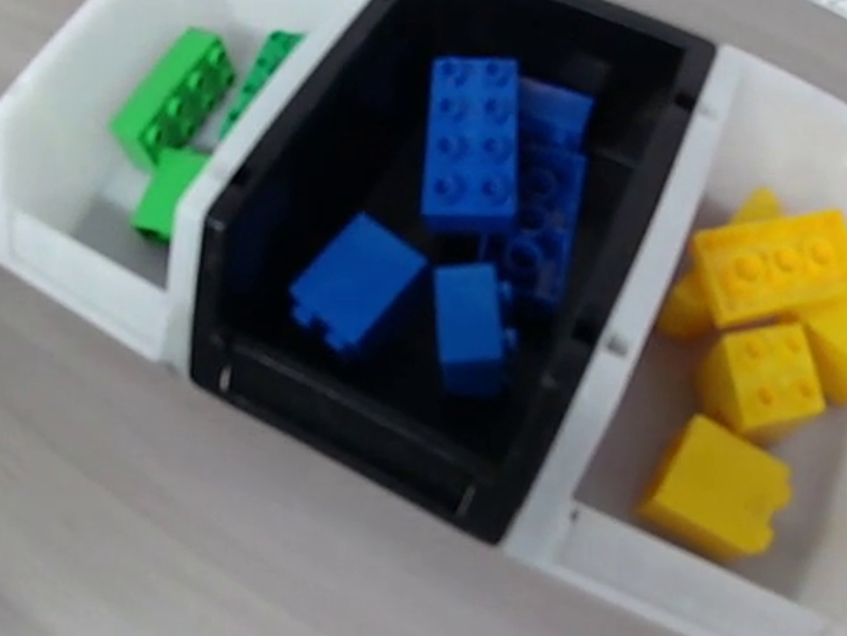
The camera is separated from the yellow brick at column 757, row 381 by 22.3 centimetres.
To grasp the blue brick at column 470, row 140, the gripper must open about 3.1 centimetres.
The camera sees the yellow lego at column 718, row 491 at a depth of 21.9 centimetres.
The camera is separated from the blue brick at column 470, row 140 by 25.1 centimetres.
